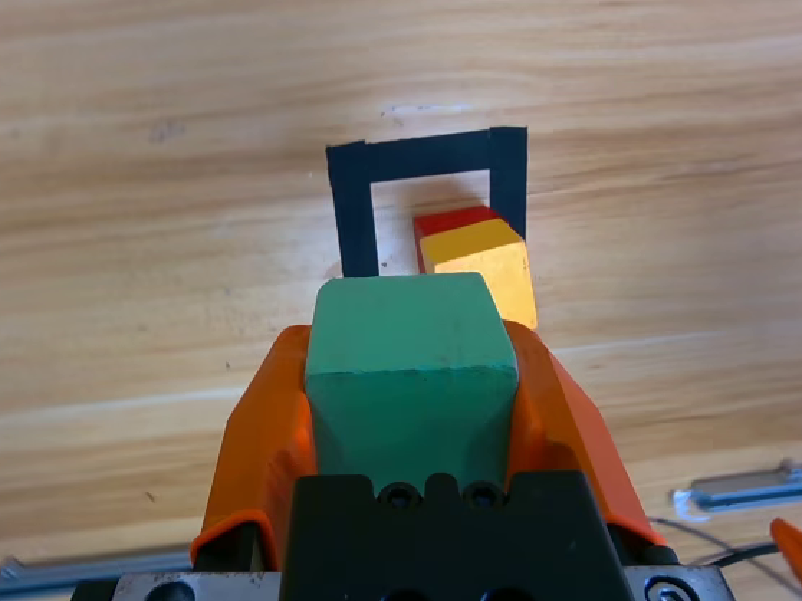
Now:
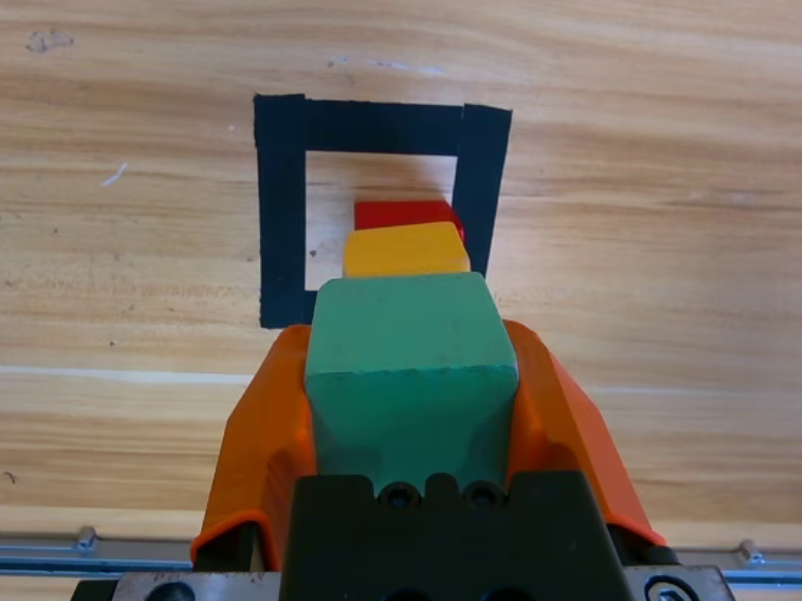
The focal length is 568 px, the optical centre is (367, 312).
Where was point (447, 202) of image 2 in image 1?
[486, 206]
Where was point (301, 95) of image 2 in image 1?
[362, 141]
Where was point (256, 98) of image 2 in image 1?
[328, 149]
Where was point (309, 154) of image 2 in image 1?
[373, 185]
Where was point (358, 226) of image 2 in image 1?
[417, 236]
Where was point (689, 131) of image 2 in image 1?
[668, 120]
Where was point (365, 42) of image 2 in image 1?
[407, 93]
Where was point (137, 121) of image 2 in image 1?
[236, 181]
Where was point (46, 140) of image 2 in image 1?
[167, 207]
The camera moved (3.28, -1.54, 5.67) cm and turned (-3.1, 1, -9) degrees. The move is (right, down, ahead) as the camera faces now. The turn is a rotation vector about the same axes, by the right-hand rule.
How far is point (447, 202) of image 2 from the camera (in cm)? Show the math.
Match in image 1: (486, 206)
Lens distortion: small
Corrected for the turn = (486, 206) rotated by (3.1, -1, 9) degrees = (495, 194)
Parallax in x = 495 - 447 = 48 px
Pixels from centre = 495 - 367 = 128 px
Depth = (focal length · move right - pixels from centre · move ahead) / parallax = (568 · 3.28 - 128 · 5.67) / 48 = (1863.04 - 725.76) / 48 = 1137.28 / 48 = 23.7 cm
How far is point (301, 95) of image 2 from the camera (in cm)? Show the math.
Match in image 1: (362, 141)
Lens distortion: small
Corrected for the turn = (362, 141) rotated by (3.1, -1, 9) degrees = (382, 108)
Parallax in x = 382 - 301 = 81 px
Pixels from centre = 382 - 367 = 15 px
Depth = (focal length · move right - pixels from centre · move ahead) / parallax = (568 · 3.28 - 15 · 5.67) / 81 = (1863.04 - 85.05) / 81 = 1777.99 / 81 = 22.0 cm
